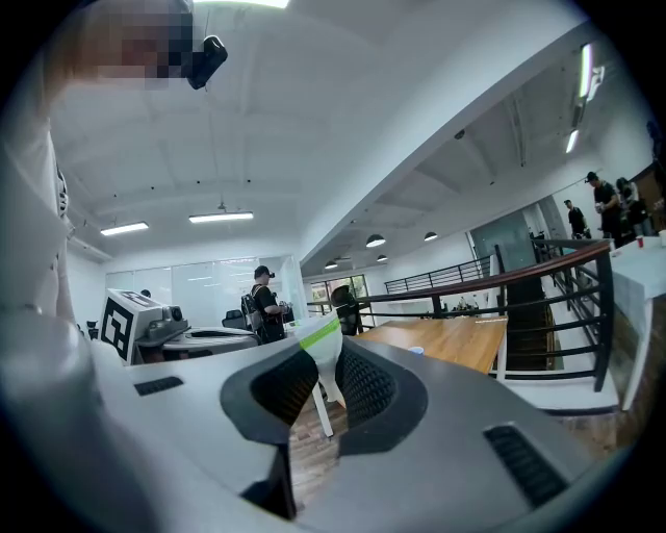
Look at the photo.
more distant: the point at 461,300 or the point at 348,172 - The point at 461,300.
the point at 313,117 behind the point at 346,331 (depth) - 1.7 ft.
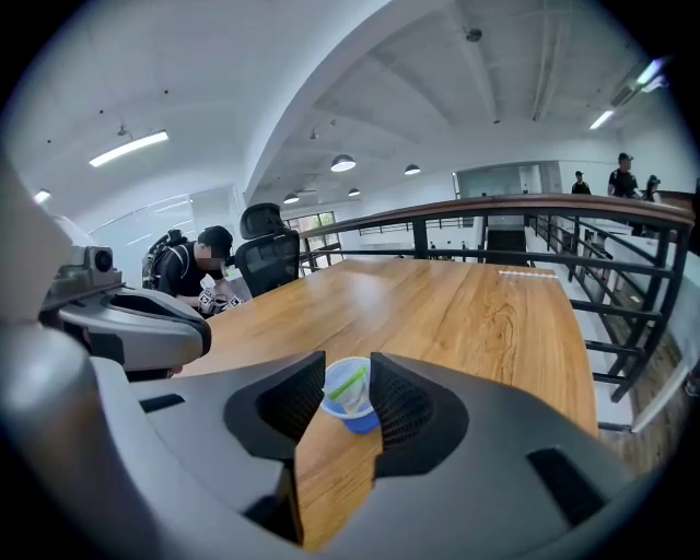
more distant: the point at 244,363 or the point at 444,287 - The point at 444,287.
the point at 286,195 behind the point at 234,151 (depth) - 9.9 ft.
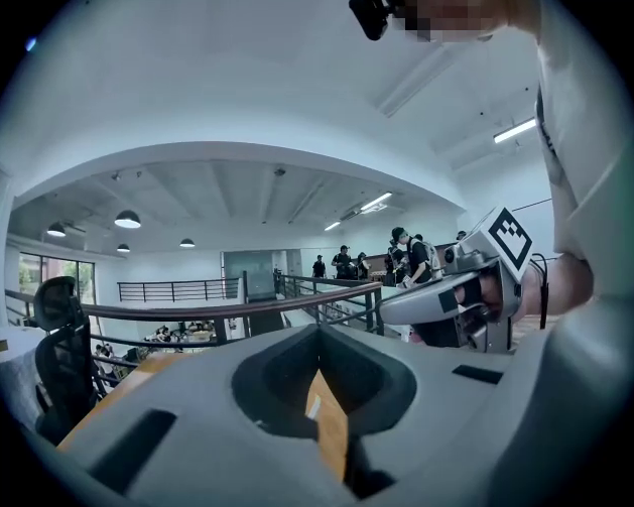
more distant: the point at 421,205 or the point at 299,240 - The point at 299,240.
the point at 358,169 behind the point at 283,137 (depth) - 1.2 ft.
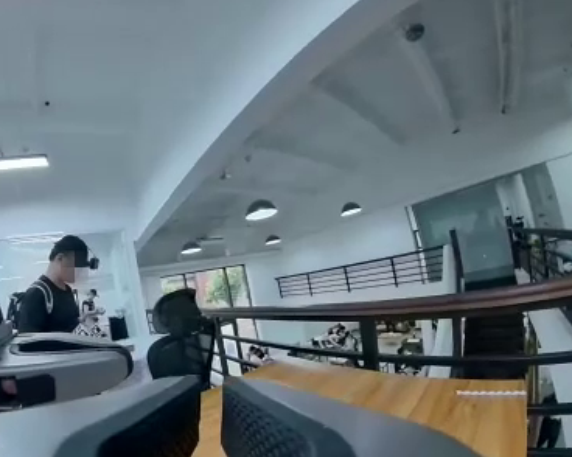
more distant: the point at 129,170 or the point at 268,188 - The point at 268,188.
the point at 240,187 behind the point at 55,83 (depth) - 13.9 ft.
